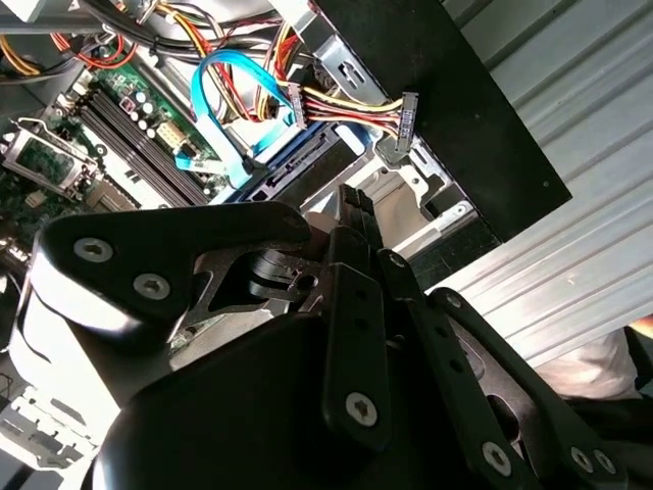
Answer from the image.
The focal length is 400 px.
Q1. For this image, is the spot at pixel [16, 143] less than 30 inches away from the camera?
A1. Yes

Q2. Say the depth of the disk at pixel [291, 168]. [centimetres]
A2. Maybe 21 centimetres.

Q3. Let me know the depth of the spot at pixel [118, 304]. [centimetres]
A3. 7 centimetres.

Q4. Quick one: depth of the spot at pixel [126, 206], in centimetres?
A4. About 39 centimetres.

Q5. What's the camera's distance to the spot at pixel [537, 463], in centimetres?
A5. Approximately 9 centimetres.

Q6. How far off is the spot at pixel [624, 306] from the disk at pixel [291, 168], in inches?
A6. Estimated: 15 inches.

